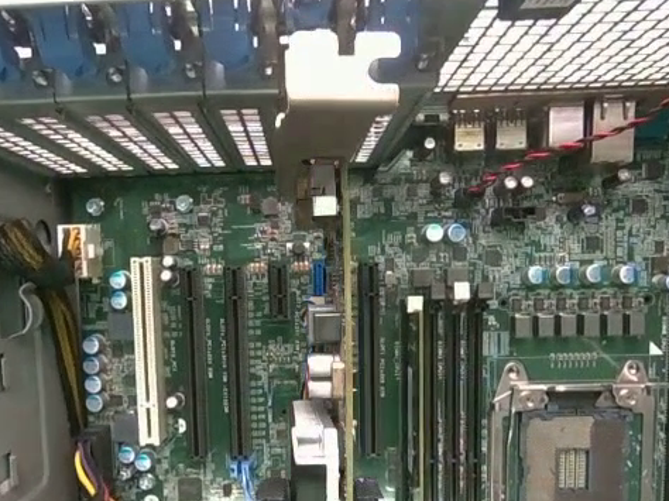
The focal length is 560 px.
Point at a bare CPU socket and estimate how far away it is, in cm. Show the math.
Pixel: (570, 465)
Opposite edges: (521, 471), (625, 471)
Size in pixels = 625 - 521 = 104 px
True size ≈ 5.0 cm
Distance = focal length · true size / size in pixels = 560 · 5.0 / 104 = 26.9 cm
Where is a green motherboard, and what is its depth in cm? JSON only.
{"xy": [570, 219], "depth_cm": 25.4}
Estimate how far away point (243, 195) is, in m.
0.259
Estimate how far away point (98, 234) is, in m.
0.258
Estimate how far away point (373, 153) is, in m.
0.226
